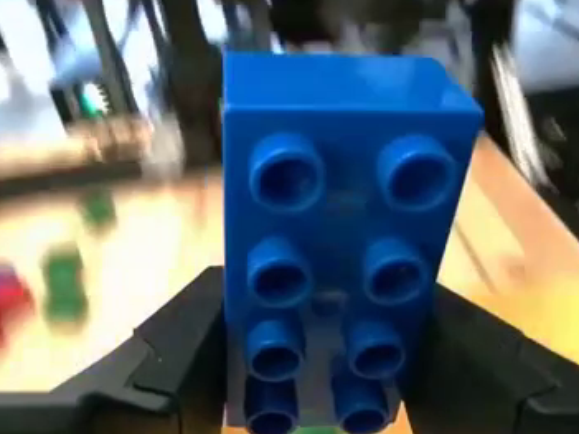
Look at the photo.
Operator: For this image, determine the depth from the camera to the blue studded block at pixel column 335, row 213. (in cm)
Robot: I'd say 7.4 centimeters.
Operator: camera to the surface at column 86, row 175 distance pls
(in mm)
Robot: It's roughly 700 millimeters from the lens.
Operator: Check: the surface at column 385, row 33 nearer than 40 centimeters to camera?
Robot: Yes
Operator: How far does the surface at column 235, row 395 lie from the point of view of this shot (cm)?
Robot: Roughly 9.3 centimeters.
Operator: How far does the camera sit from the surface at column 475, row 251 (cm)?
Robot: Close to 52.3 centimeters.
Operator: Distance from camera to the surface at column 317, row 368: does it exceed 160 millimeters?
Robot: No
